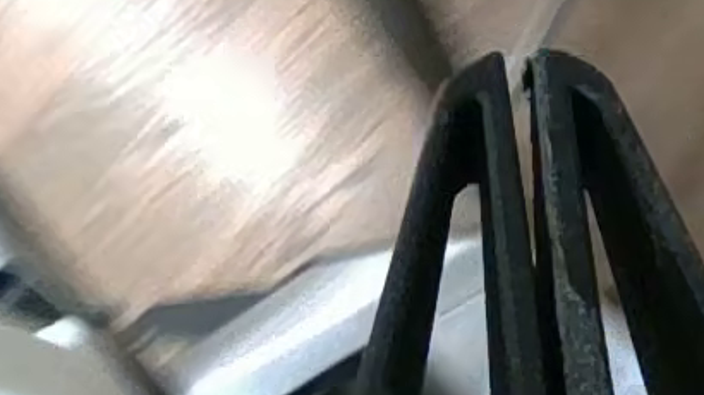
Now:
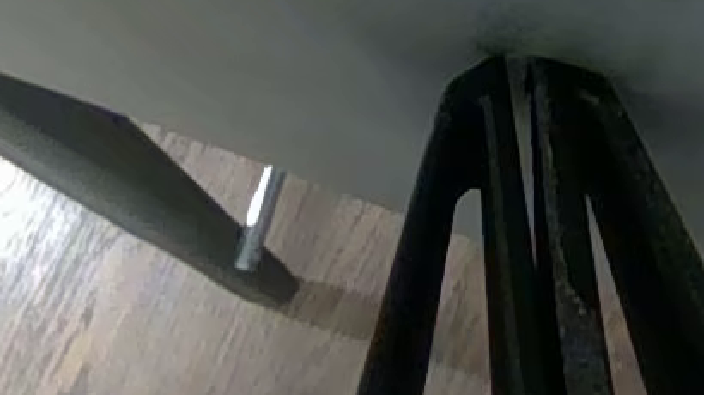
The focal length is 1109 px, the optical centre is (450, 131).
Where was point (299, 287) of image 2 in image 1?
hidden
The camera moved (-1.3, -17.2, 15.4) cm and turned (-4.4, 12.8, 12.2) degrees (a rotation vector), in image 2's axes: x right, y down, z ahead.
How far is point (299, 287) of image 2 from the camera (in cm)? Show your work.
Match in image 1: hidden, so can't triangulate
Estimated depth ≈ 81.7 cm
